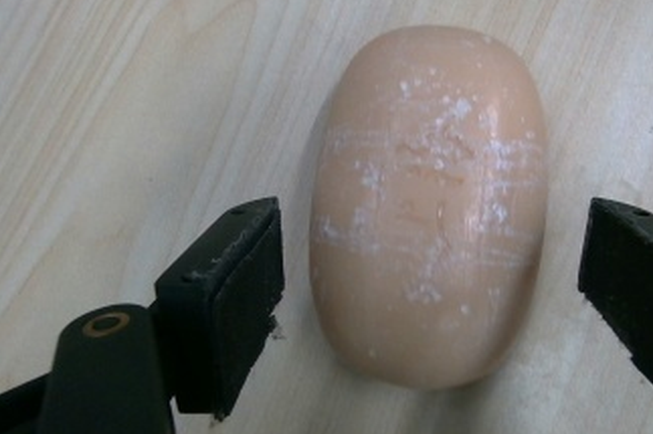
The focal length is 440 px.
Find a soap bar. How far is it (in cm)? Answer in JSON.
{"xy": [427, 208], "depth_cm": 9.9}
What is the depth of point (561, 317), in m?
0.122
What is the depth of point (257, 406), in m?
0.122
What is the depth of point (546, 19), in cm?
13.2
